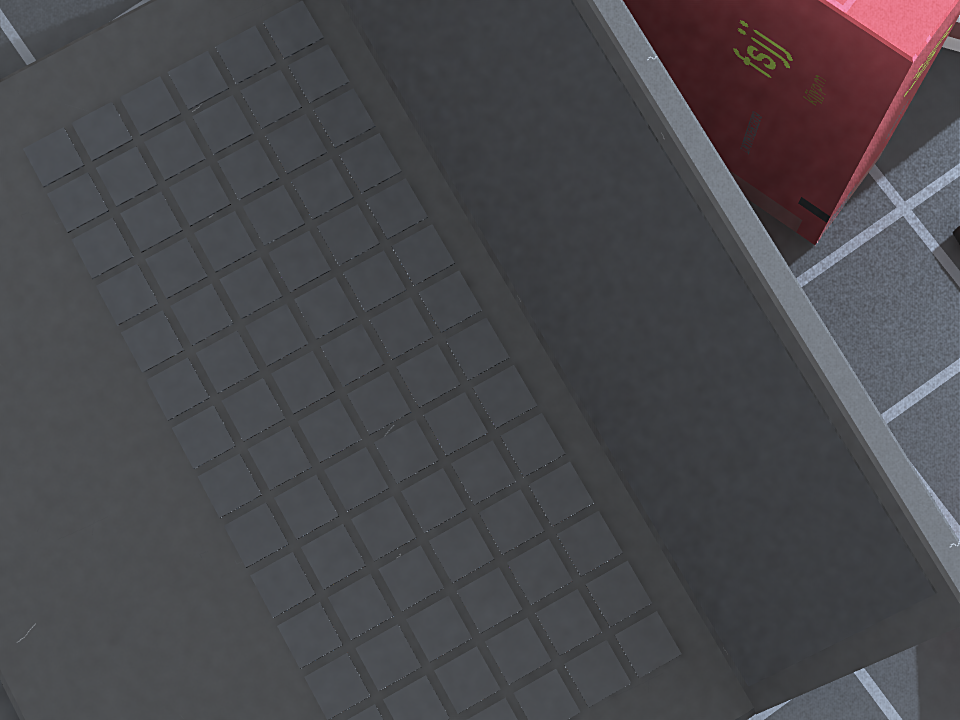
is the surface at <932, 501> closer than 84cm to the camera yes
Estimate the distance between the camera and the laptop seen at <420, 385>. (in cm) about 63cm
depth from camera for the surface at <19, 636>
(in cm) about 62cm
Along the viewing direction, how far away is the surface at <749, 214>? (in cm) about 44cm
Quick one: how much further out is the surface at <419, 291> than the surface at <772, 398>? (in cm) about 17cm
